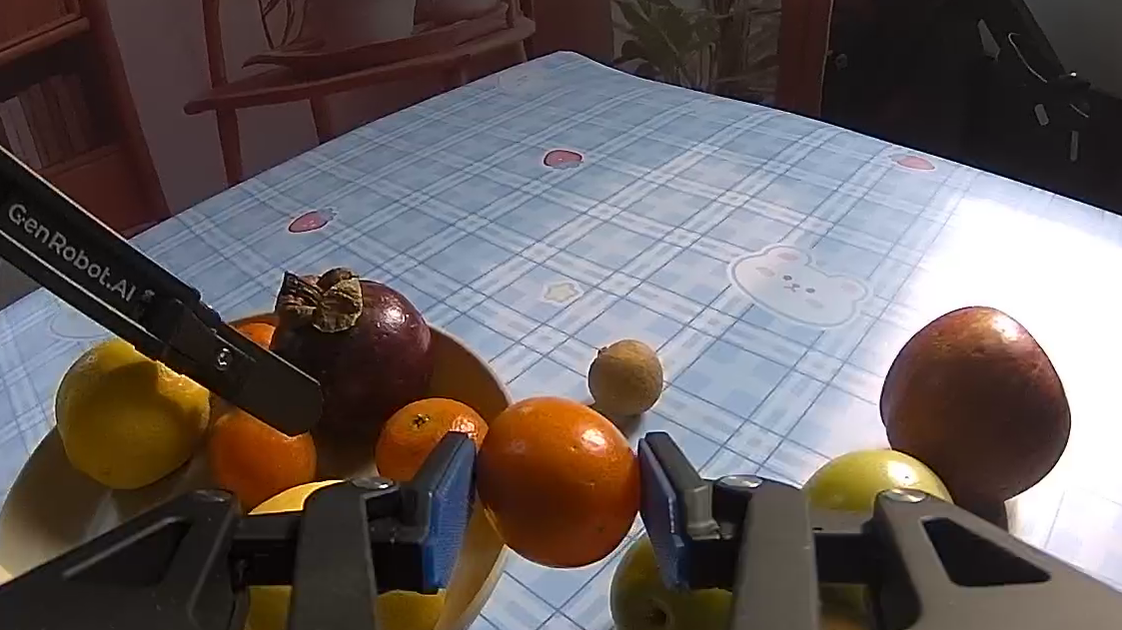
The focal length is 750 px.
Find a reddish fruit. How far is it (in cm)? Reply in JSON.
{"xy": [974, 401], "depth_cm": 18.4}
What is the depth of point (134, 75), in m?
0.773
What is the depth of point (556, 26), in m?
0.964
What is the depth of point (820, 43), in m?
1.109
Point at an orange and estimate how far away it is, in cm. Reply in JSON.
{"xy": [558, 481], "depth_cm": 12.6}
